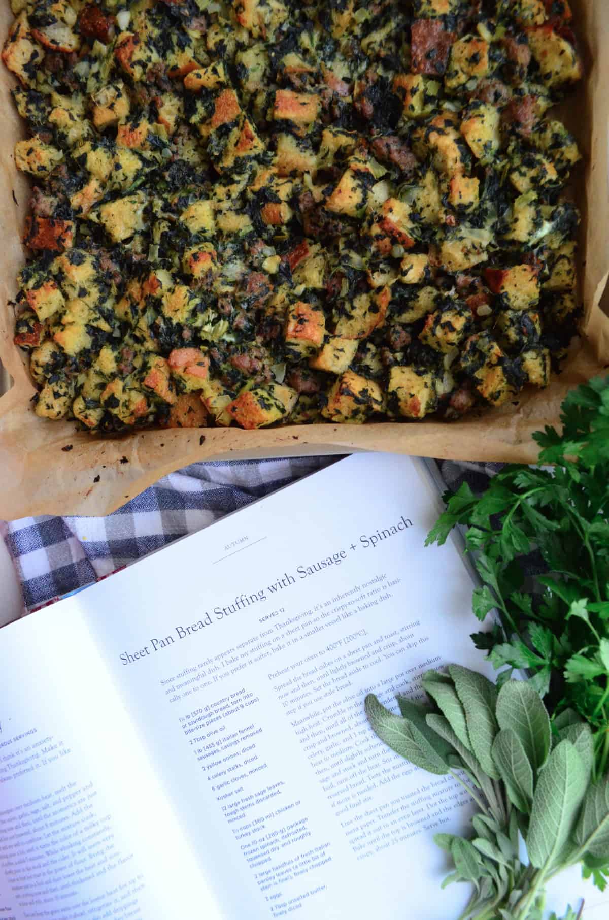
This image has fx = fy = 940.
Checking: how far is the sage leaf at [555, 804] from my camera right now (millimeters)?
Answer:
481 millimeters
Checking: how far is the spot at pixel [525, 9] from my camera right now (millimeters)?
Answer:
485 millimeters
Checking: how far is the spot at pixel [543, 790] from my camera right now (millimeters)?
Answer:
483 millimeters
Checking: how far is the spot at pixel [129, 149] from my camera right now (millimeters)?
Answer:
528 millimeters
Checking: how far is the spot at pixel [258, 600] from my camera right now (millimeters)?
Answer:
559 millimeters
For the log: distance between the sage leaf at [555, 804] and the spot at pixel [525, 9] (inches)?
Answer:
16 inches
